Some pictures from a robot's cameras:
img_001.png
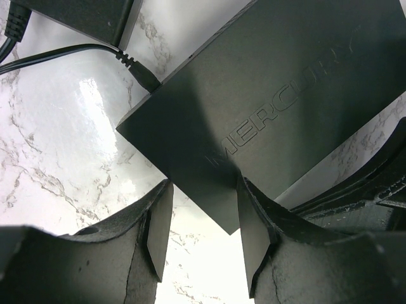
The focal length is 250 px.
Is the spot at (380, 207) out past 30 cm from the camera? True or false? False
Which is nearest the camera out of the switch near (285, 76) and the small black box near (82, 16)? small black box
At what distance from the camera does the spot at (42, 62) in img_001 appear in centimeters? 13.0
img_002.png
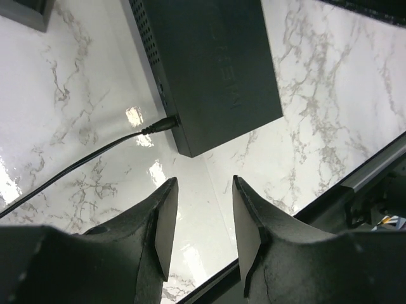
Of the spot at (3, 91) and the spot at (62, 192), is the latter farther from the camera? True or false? True
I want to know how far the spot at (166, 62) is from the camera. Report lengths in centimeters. 16.6
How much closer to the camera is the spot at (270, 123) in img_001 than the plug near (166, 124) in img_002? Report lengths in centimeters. 3.8
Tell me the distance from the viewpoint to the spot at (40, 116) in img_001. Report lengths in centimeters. 14.1
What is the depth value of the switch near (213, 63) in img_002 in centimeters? 18.5
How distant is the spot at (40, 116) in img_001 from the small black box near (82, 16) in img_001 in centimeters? 7.1
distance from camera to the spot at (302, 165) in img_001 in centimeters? 15.4
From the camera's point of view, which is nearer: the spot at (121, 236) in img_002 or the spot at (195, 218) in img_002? spot at (121, 236) in img_002
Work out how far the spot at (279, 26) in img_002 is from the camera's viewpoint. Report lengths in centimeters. 24.4
